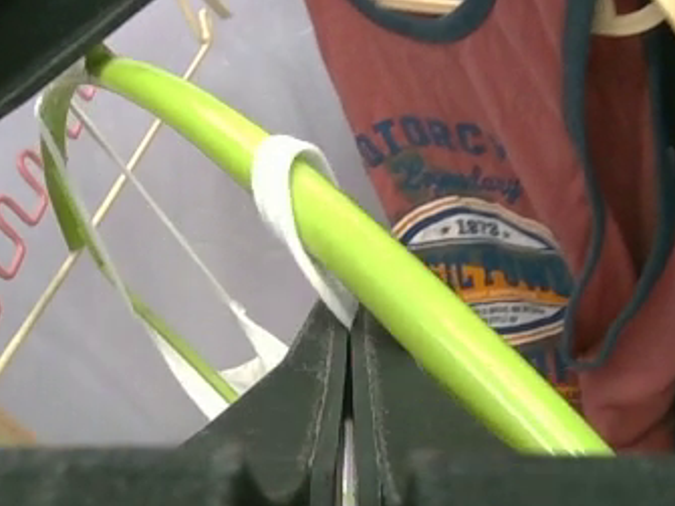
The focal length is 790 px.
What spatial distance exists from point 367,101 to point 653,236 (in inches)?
8.46

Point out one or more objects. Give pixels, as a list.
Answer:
- green hanger bar (410, 307)

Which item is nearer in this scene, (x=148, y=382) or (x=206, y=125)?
(x=206, y=125)

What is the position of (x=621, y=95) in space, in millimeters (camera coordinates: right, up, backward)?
(146, 80, -397)

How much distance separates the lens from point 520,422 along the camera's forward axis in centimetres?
9.8

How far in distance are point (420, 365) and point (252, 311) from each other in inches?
29.02

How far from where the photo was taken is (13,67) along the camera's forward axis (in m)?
0.185

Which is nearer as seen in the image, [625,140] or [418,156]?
[625,140]

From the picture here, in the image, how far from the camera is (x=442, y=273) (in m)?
0.606

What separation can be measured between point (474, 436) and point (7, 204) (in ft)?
2.134

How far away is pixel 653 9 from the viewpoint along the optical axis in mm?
333

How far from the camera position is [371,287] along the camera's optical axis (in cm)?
11.4

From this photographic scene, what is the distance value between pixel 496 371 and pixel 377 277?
0.022 meters

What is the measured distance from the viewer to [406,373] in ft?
0.340

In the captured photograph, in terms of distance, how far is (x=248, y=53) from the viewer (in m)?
0.725

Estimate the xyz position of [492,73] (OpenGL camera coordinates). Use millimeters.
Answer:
(88, 102, -444)

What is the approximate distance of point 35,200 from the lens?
0.691m

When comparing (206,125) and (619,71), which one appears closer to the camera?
(206,125)
